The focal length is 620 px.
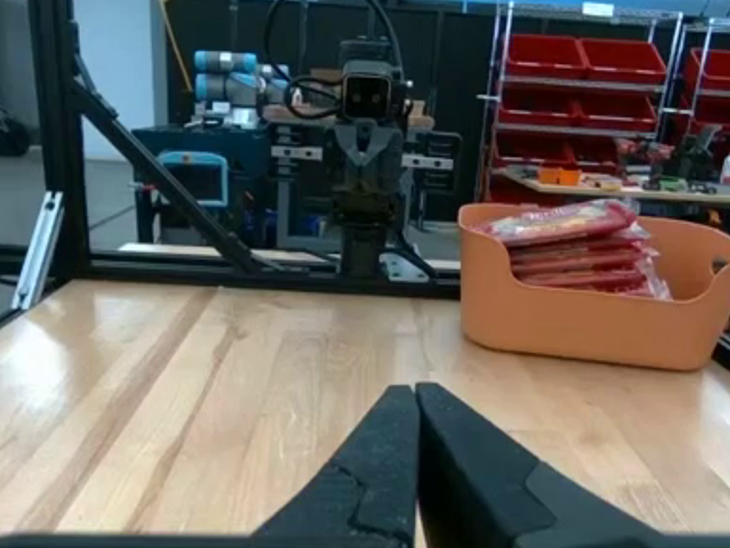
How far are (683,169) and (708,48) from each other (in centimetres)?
145.2

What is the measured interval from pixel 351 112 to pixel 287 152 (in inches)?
2.86

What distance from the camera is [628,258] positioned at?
1.908 feet

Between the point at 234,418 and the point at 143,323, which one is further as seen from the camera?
the point at 143,323

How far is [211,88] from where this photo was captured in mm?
2622

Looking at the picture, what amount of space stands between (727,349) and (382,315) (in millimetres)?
348

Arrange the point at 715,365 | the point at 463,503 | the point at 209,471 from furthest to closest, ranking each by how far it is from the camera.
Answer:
the point at 715,365, the point at 209,471, the point at 463,503

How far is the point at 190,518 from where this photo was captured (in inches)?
13.45

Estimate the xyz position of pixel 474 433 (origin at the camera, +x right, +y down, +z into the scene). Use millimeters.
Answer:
(15, 22, 83)

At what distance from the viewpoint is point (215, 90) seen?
262.6 centimetres

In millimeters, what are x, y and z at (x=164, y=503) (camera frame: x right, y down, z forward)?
(-119, 136, 352)

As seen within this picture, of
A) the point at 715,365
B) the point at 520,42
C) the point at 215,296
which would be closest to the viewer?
the point at 715,365

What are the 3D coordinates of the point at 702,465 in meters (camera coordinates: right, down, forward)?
(0.239, 0.136, 0.432)

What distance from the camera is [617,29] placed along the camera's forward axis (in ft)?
13.442

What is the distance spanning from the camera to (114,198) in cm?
340.5

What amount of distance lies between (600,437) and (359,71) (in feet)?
1.226

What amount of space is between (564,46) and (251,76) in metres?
2.208

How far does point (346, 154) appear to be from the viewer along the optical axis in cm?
53.3

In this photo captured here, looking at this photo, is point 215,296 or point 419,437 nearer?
point 419,437

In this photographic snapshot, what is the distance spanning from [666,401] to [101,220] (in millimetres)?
3185

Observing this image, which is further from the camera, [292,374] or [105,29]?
[105,29]

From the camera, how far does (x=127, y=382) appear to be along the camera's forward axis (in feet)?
1.618

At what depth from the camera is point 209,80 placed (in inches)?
102.72
